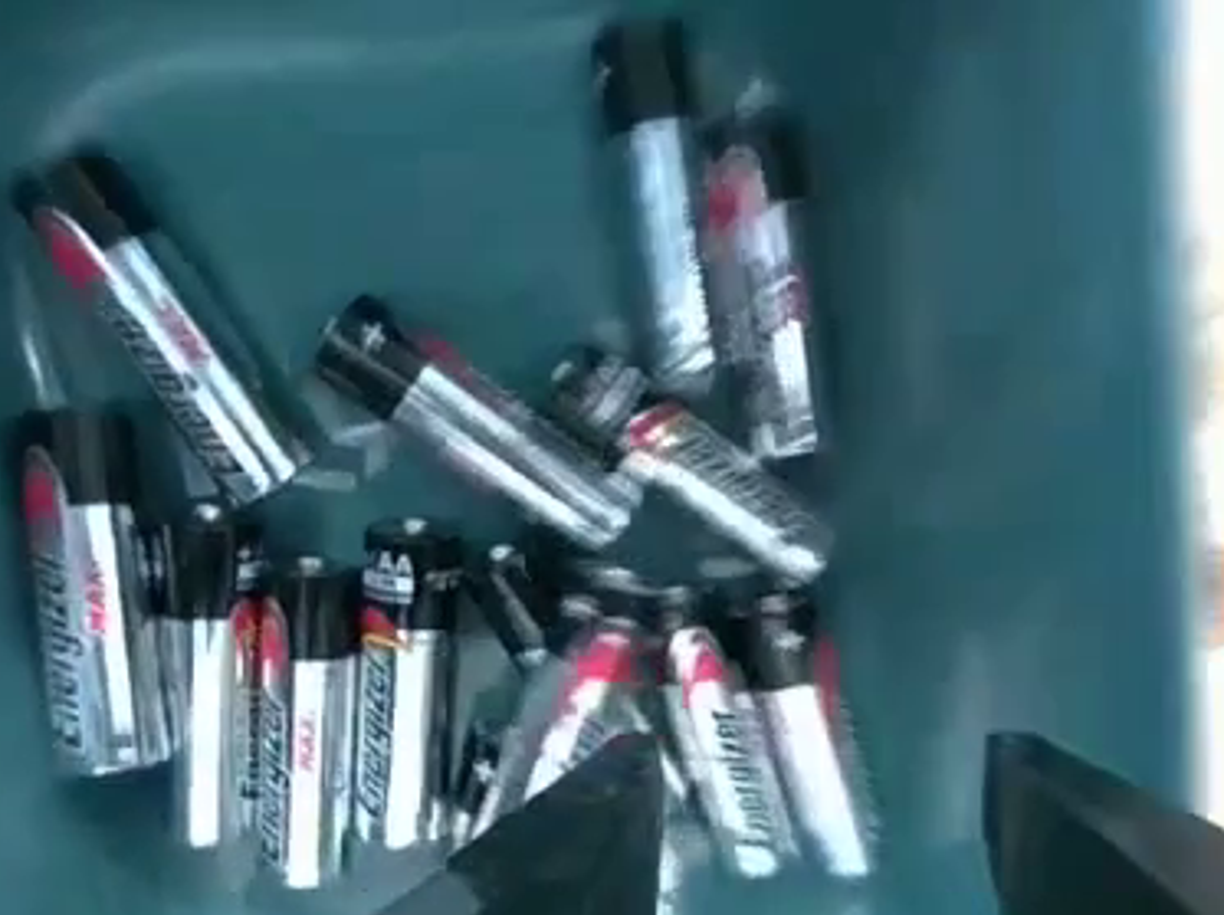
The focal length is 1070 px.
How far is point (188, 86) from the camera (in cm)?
14.5
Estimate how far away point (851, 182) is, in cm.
15.9
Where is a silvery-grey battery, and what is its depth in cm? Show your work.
Location: (83, 208)
Edge pixels: (127, 350), (204, 295)
Size in pixels = sqrt((204 - 127)**2 + (350 - 295)**2) = 95 px
Actual size ~ 1.3 cm
Depth = focal length * actual size / size in pixels = 1070 * 1.3 / 95 = 14.6 cm
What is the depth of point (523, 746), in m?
0.162
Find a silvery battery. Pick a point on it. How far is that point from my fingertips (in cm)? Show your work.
Where the fingertips would meet: pixel (840, 784), depth ~ 11.0 cm
Silvery battery: pixel (310, 611), depth ~ 15.5 cm
Ahead = object depth - fingertip depth = 15.5 - 11.0 = 4.5 cm
Right of the fingertips ~ -7.3 cm
Down from the fingertips ~ -1.7 cm
Straight-line distance = sqrt(ahead**2 + right**2 + down**2) = sqrt(4.5**2 + (-7.3)**2 + (-1.7)**2) = 8.7 cm
